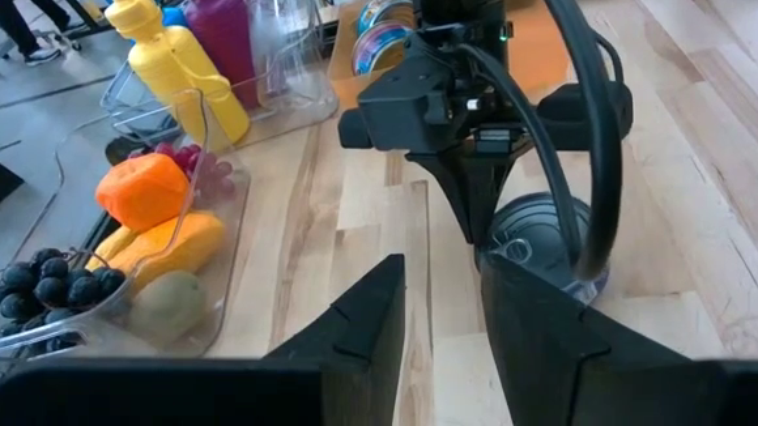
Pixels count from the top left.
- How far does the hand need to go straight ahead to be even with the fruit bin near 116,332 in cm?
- 15 cm
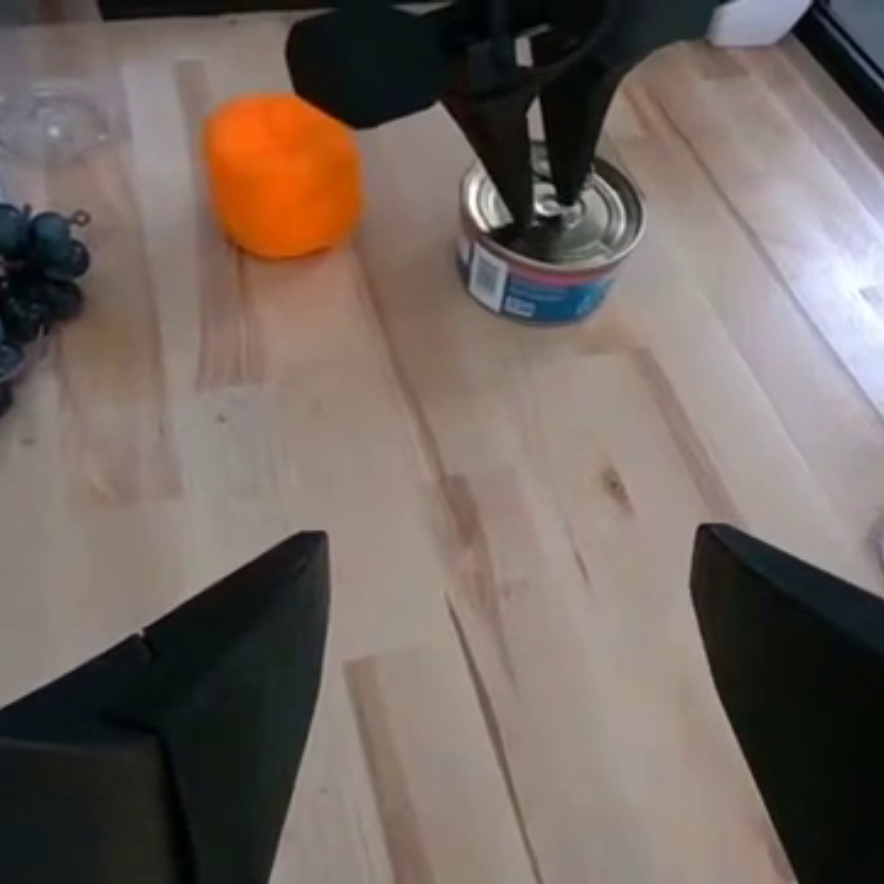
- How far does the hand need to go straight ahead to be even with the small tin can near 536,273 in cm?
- 26 cm
